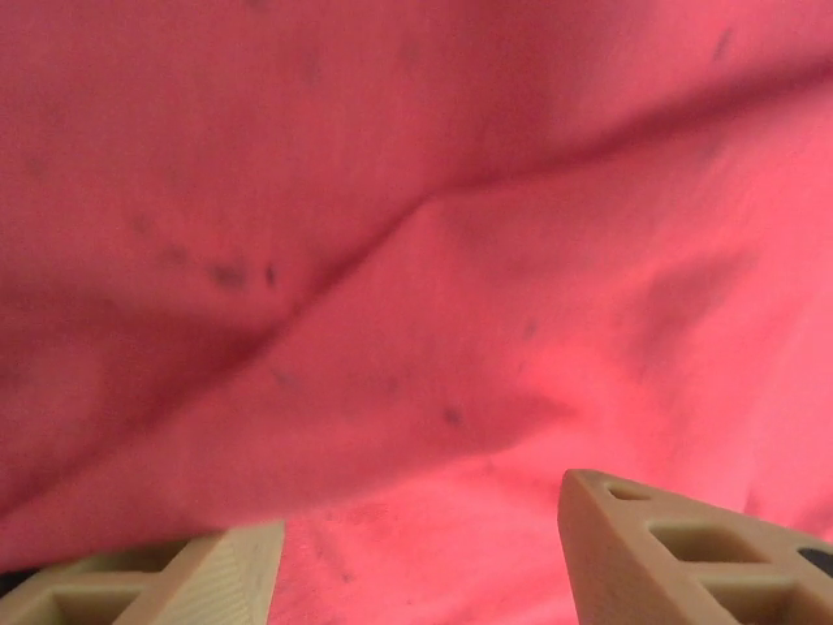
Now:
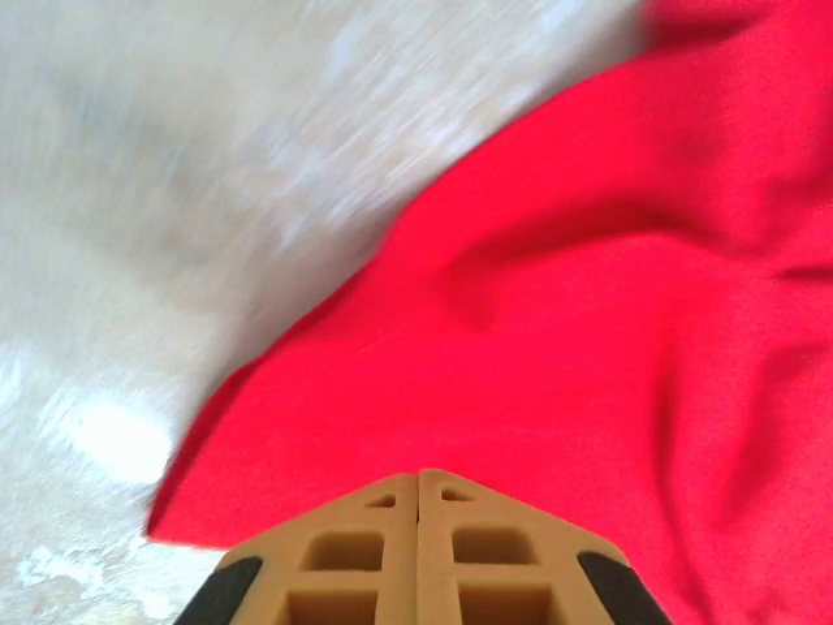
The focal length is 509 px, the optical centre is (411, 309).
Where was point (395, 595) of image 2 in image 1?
on the gripper
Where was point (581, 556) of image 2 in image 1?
on the gripper
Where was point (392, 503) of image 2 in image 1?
on the gripper
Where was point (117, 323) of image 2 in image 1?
out of view
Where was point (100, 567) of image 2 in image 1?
out of view
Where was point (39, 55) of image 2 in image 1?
out of view
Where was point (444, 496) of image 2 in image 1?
on the gripper
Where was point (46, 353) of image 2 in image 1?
out of view
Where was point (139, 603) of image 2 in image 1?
out of view
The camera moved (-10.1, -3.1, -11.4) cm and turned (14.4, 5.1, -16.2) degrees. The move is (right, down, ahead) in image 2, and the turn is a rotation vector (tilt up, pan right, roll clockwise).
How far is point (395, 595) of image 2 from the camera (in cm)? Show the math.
Same point in image 1: it moves with the camera, so can't triangulate
Estimated depth: about 5.6 cm
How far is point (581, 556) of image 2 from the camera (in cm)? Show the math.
Same point in image 1: it moves with the camera, so can't triangulate
Estimated depth: about 6.2 cm
